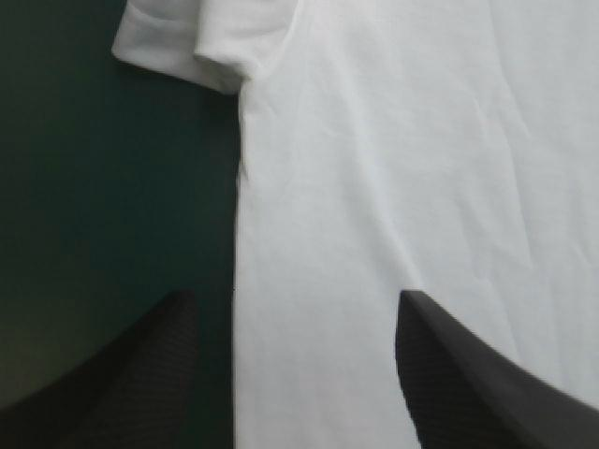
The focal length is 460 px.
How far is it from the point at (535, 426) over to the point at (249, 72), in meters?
Around 0.168 meters.
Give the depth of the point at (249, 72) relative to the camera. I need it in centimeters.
Around 19.7 centimeters.
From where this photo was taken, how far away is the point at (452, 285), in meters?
Around 0.199 meters.
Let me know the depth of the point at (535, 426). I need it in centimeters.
Around 6.3 centimeters.
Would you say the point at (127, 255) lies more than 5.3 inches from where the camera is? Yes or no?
Yes.
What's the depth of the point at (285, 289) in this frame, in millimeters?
Around 190 millimeters.
